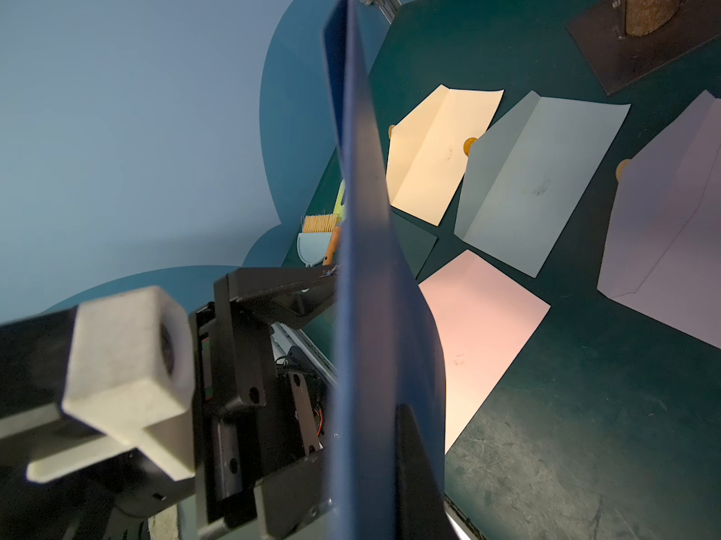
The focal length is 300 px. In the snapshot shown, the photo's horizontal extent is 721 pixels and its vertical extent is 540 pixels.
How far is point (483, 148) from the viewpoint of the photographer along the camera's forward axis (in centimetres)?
39.7

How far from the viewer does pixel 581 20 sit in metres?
0.384

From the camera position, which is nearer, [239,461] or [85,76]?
[239,461]

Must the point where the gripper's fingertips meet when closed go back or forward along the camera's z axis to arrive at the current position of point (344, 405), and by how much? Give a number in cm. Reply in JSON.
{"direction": "back", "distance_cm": 3.3}

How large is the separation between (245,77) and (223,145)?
0.131m

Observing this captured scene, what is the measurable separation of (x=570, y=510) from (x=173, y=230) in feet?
2.391

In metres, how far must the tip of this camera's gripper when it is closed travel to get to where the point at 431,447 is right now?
0.051

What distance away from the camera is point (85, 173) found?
53.0 centimetres

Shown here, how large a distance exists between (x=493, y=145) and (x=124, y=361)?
439 millimetres

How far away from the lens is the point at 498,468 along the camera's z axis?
339 millimetres

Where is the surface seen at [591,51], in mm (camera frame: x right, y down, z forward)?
(309, -271, 366)

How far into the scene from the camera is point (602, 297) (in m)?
0.307

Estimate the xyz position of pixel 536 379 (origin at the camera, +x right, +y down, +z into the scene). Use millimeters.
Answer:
(198, 113, 332)

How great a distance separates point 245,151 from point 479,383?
0.599 meters

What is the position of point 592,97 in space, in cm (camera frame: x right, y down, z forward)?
(29.8, -20.5, 35.5)

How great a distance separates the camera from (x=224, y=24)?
0.552 meters

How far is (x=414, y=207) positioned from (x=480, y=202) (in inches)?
4.62

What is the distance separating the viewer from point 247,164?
2.160 ft

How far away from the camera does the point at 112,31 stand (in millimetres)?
480

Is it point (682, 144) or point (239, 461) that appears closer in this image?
point (239, 461)

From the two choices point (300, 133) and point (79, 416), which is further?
point (300, 133)

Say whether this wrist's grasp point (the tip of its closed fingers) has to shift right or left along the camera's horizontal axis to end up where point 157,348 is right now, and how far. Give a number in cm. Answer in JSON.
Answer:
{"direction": "left", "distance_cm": 6.7}

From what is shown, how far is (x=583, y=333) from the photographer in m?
0.312

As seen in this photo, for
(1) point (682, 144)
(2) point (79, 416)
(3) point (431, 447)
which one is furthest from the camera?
(1) point (682, 144)

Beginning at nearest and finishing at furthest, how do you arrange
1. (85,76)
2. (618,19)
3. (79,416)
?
(79,416) → (618,19) → (85,76)

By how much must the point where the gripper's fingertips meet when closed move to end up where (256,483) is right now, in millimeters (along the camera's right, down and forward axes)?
(-50, 37, 36)

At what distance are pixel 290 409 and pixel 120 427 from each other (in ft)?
0.299
